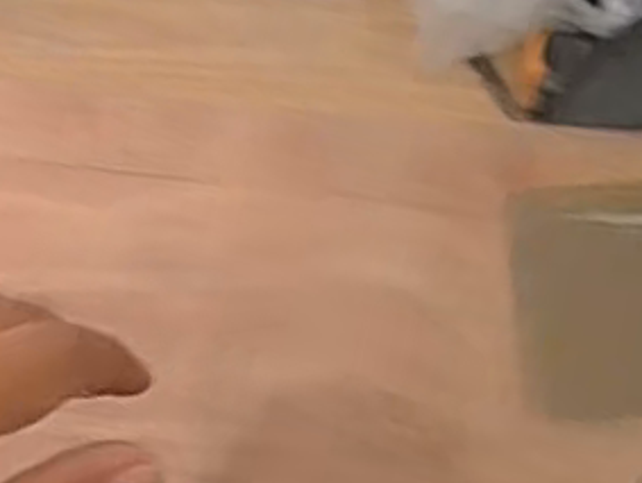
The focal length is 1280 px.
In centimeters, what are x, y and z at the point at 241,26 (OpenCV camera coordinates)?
(-5.3, -14.2, 83.8)

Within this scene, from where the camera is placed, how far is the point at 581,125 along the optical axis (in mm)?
791

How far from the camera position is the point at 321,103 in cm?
81.2

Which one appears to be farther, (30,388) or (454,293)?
(454,293)

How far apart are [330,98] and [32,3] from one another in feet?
0.715

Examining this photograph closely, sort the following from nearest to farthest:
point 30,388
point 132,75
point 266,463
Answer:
1. point 30,388
2. point 266,463
3. point 132,75

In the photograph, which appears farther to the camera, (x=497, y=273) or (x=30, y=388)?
(x=497, y=273)

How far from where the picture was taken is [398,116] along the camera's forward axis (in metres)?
0.803

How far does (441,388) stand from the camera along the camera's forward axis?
29.81 inches

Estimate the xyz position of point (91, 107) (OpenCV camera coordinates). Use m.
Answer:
(-0.150, -0.088, 0.832)

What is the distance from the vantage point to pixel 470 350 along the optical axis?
2.501ft

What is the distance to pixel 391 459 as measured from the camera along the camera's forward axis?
750mm

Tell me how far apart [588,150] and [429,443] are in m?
0.206

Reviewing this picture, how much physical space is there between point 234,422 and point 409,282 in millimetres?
133

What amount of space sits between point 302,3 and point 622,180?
0.237 m

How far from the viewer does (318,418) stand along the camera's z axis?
76.0 centimetres

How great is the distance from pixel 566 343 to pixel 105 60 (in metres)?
0.348

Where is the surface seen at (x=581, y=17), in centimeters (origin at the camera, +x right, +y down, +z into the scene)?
(16.0, -13.8, 77.9)

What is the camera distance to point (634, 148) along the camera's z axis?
0.794 m

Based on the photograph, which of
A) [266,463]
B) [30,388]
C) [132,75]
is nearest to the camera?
[30,388]

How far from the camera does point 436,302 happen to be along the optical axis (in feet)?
2.528

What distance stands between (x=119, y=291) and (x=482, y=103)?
0.840 feet
